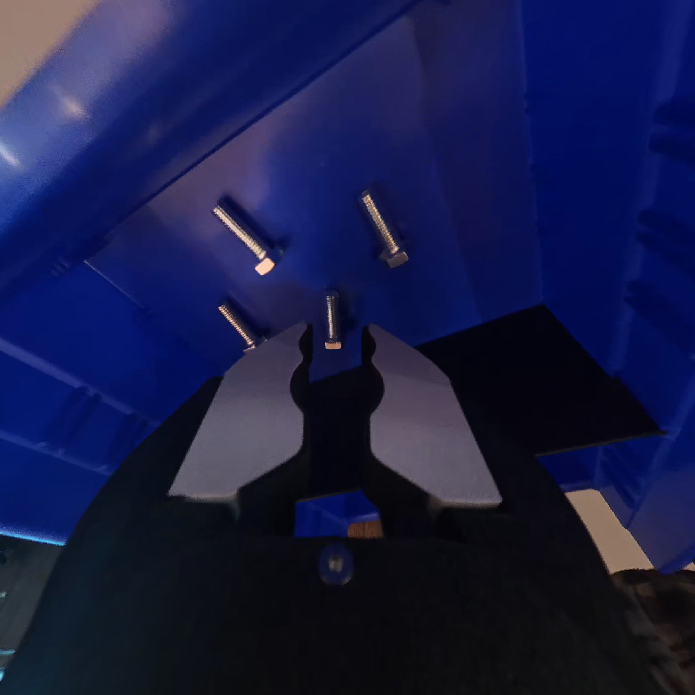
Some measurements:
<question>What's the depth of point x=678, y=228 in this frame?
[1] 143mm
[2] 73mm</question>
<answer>2</answer>
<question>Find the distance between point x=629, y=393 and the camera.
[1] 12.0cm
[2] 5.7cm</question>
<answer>1</answer>
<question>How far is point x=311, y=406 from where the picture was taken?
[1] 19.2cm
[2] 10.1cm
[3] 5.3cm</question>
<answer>1</answer>
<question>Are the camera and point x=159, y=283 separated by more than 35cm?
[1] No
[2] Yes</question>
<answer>1</answer>
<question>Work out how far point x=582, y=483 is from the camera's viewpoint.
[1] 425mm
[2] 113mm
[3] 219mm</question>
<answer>3</answer>
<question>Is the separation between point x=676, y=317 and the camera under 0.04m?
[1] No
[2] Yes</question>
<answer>1</answer>
